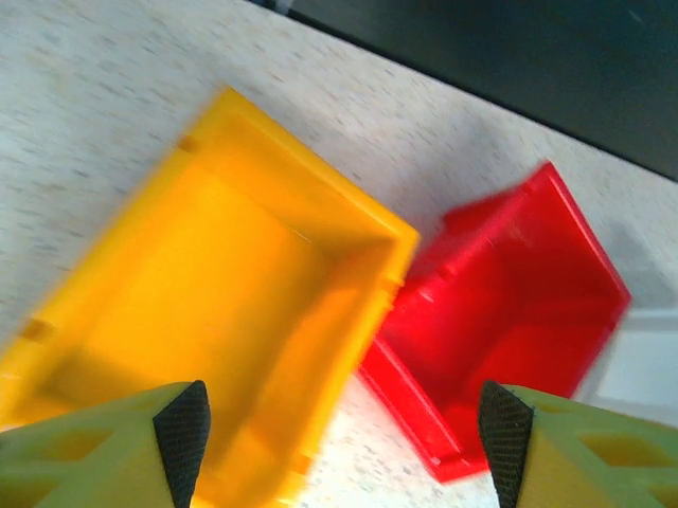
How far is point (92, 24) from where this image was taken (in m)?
0.236

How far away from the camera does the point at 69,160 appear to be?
0.220 m

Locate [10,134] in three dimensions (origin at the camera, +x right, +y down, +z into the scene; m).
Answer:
(-0.170, -0.061, 0.210)

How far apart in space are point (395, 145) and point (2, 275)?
25.7 cm

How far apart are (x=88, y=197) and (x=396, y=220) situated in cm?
16.6

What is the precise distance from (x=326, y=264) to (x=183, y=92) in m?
0.139

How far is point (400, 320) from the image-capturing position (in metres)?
0.293

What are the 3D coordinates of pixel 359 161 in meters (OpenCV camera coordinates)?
(0.015, -0.067, 0.300)

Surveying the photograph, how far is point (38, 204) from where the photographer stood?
0.211 meters

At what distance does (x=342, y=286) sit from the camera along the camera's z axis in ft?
0.786

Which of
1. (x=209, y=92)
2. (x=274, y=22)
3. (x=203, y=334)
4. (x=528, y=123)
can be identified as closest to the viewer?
(x=203, y=334)

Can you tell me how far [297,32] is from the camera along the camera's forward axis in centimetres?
29.5

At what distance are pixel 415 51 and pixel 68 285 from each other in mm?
296

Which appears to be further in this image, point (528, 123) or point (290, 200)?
point (528, 123)

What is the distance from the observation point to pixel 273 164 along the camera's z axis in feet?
0.683

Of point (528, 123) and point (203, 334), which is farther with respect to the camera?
point (528, 123)

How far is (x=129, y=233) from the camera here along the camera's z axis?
163mm

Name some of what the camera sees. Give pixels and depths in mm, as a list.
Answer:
- red bin [509,307]: 340 mm
- yellow bin [212,307]: 239 mm
- white bin [648,365]: 361 mm
